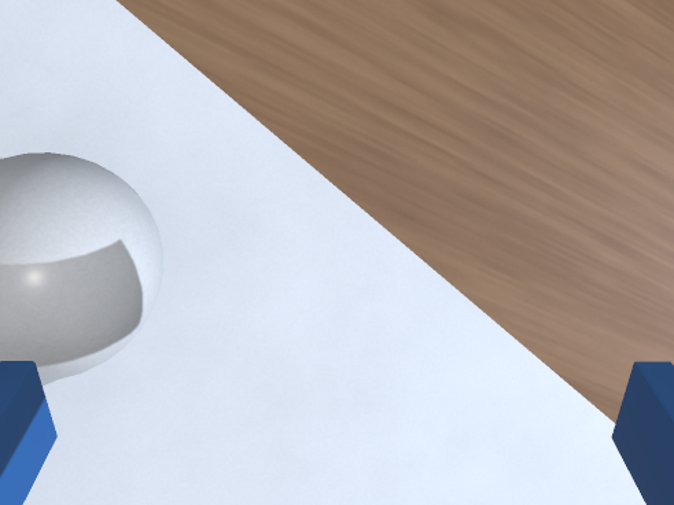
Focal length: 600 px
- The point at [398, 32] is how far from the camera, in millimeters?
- 175mm
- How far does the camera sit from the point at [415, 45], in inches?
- 7.0in
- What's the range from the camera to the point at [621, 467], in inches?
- 8.7in
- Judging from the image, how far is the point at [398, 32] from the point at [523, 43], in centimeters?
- 4.2cm
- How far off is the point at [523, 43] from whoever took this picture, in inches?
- 7.3in
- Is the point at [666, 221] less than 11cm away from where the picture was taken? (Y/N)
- N
